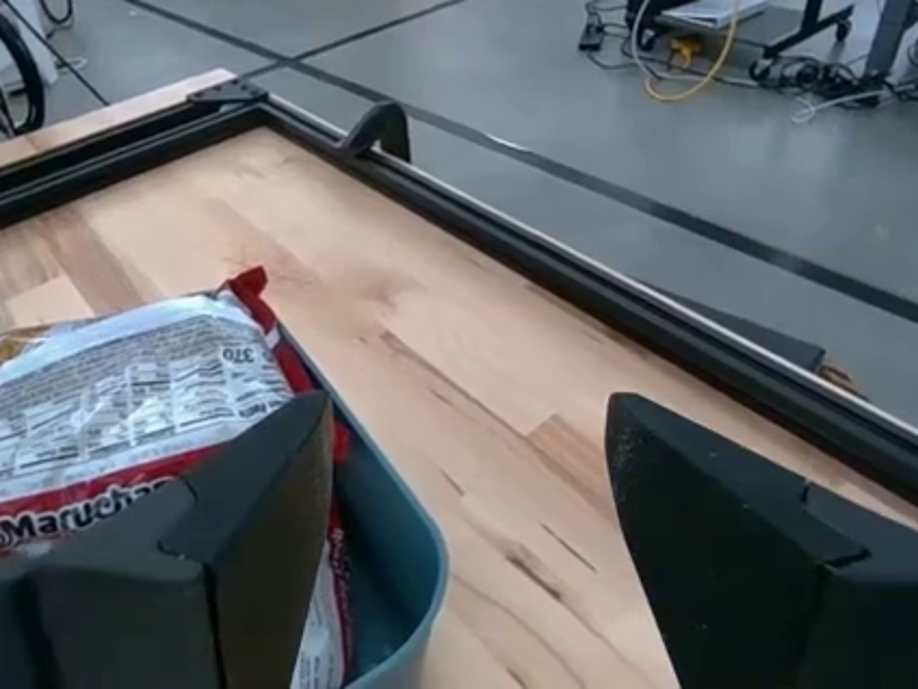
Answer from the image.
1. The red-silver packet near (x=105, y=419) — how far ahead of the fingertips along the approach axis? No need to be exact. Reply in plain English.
Counting only the direction the gripper points, the red-silver packet near (x=105, y=419) is ahead of the jaw tips by 12 centimetres.
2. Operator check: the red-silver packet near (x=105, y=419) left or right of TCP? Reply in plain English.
In the photo, the red-silver packet near (x=105, y=419) is found to the left of the gripper.
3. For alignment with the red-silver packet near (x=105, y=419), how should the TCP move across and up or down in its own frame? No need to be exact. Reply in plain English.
In gripper coordinates, pointing the fingers straight at the red-silver packet near (x=105, y=419) calls for a shift of 11 centimetres left and 7 centimetres down.
